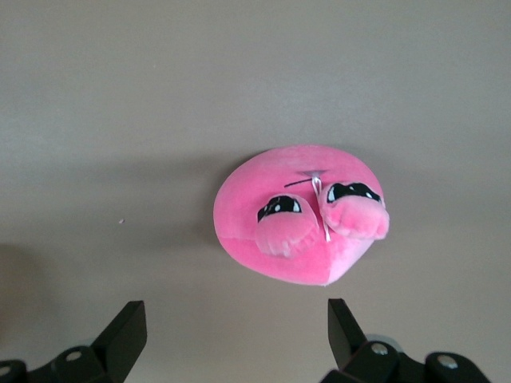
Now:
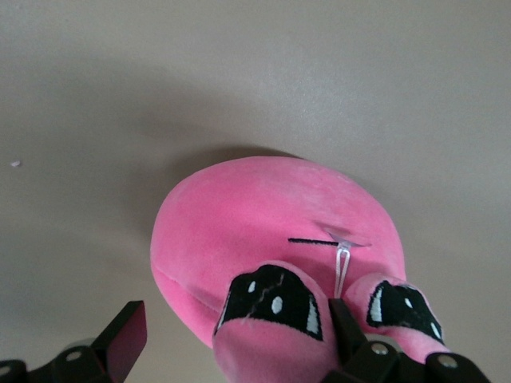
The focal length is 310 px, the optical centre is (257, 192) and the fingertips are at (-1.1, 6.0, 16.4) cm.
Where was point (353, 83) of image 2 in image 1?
[304, 86]
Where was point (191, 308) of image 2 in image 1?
[247, 248]
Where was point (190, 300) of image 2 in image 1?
[245, 243]
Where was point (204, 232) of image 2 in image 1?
[238, 202]
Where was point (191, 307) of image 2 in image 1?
[247, 247]
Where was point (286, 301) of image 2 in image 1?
[282, 205]
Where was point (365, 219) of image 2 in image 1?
[331, 162]
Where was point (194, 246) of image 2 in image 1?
[236, 211]
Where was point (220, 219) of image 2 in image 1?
[245, 191]
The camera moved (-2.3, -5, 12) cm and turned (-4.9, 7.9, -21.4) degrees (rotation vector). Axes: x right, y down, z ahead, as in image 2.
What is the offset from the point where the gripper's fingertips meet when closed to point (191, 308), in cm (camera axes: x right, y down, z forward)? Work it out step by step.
Same point in image 1: (247, 248)
Lens distortion: small
Without the rotation = (247, 248) rotated by (4.9, -7.9, 21.4) degrees = (190, 207)
Disparity in y = 207 - 308 = -101 px
Pixels from centre = 207 - 192 = 15 px
Depth = (focal length * move down - pixels from centre * move ahead) / disparity = (310 * (-5) - 15 * 12) / (-101) = (-1550 - 180) / (-101) = -1730 / (-101) = 17.1 cm
Right of the camera = (x - centre x) * depth / focal length = (191 - 257) * 17.1 / 310 = -3.6 cm
Down from the camera = (y - centre y) * depth / focal length = (308 - 192) * 17.1 / 310 = 6.4 cm
From the fingertips = (right, down, depth) - fingertips = (-3.6, 6.4, 17.1) - (-1.1, 6.0, 16.4) = (-2.5, 0.4, 0.7) cm
Between the fingers? maybe
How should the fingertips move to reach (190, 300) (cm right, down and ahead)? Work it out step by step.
Same point in image 1: (245, 243)
Lens distortion: small
Without the rotation = (245, 243) rotated by (4.9, -7.9, 21.4) degrees = (190, 201)
Disparity in y = 201 - 300 = -99 px
Pixels from centre = 201 - 192 = 9 px
Depth = (focal length * move down - pixels from centre * move ahead) / disparity = (310 * (-5) - 9 * 12) / (-99) = (-1550 - 108) / (-99) = -1658 / (-99) = 16.7 cm
Right of the camera = (x - centre x) * depth / focal length = (190 - 257) * 16.7 / 310 = -3.6 cm
Down from the camera = (y - centre y) * depth / focal length = (300 - 192) * 16.7 / 310 = 5.8 cm
From the fingertips = (right, down, depth) - fingertips = (-3.6, 5.8, 16.7) - (-1.1, 6.0, 16.4) = (-2.5, -0.2, 0.3) cm
Between the fingers? maybe
